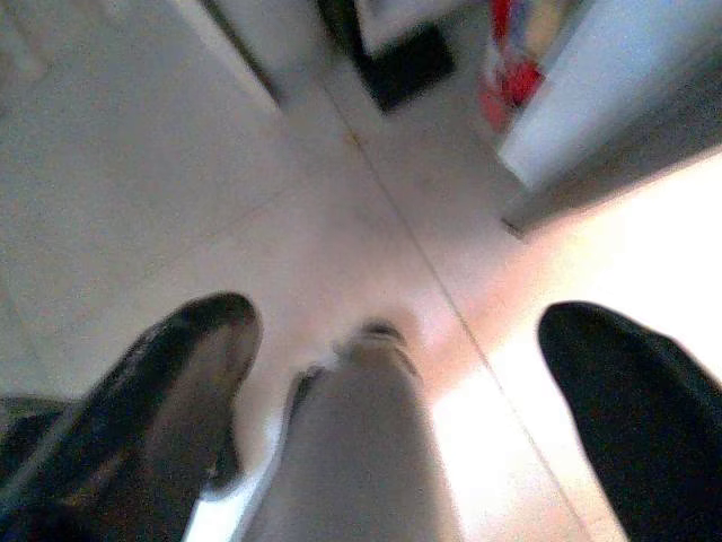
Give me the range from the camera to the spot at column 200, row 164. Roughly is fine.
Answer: I'd say 626 millimeters.
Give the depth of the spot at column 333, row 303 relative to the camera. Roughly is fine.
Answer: 602 millimeters.
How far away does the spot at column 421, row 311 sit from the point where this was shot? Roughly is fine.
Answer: Looks like 590 millimeters.
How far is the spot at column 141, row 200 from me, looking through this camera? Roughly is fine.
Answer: Approximately 638 millimeters.
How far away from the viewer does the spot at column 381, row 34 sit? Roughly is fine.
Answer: That's 526 millimeters.
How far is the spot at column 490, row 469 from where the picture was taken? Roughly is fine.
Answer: That's 579 millimeters.
